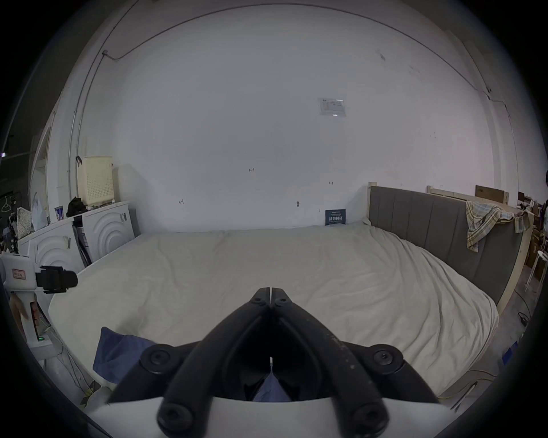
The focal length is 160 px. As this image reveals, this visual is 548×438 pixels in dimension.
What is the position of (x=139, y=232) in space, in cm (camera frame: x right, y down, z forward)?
(-143.3, 14.0, 132.6)

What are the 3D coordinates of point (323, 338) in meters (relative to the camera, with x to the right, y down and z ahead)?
(0.021, 0.051, 0.055)

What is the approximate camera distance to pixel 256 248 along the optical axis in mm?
869

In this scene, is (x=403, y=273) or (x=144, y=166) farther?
(x=144, y=166)

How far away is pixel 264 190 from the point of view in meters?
1.220

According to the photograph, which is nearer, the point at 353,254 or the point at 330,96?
the point at 353,254

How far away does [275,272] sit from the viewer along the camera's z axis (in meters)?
0.626

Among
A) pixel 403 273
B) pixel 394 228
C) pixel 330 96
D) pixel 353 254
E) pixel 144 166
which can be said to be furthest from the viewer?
pixel 144 166

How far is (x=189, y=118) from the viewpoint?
1.076 meters

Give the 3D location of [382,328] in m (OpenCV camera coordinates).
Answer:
(0.282, 0.284, 0.295)

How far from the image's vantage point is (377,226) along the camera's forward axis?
100.8 centimetres

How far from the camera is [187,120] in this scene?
42.50 inches

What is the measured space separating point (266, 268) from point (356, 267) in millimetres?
376

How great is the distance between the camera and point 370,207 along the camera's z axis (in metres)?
1.117

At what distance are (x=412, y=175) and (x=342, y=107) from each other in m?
0.928

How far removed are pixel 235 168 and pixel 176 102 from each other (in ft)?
2.931

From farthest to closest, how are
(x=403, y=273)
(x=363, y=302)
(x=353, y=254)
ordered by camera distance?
(x=353, y=254), (x=403, y=273), (x=363, y=302)

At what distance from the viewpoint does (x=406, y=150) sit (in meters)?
1.098

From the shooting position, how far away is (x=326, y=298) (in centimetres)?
45.5

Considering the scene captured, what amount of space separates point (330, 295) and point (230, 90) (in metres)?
1.514

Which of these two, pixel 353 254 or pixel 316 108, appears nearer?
pixel 353 254

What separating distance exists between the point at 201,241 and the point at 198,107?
110.2 centimetres

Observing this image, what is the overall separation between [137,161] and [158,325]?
1.571 meters
